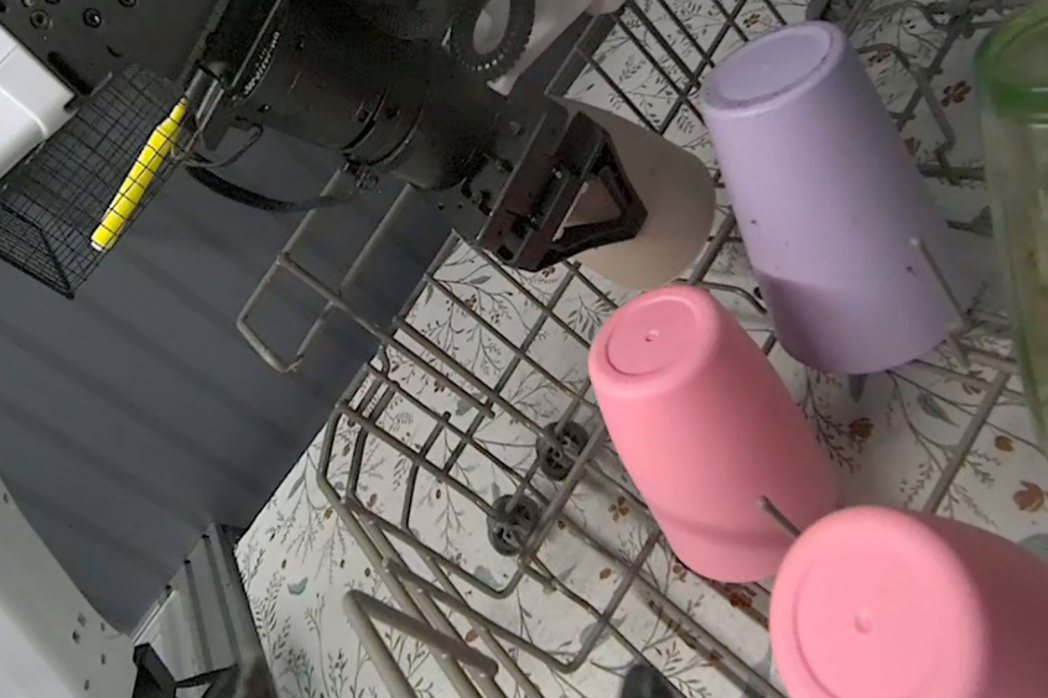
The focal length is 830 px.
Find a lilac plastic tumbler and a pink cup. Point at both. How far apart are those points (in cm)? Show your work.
Lilac plastic tumbler: at (835, 207), depth ~ 32.5 cm
Pink cup: at (984, 676), depth ~ 19.3 cm
Difference across the image ~ 11.0 cm
Depth difference = 32.5 - 19.3 = 13.2 cm
Straight-line distance = sqrt(difference across the image**2 + depth difference**2) = sqrt(11.0**2 + 13.2**2) = 17.2 cm
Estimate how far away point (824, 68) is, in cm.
31.6
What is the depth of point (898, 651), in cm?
20.2
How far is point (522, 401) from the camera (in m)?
0.603
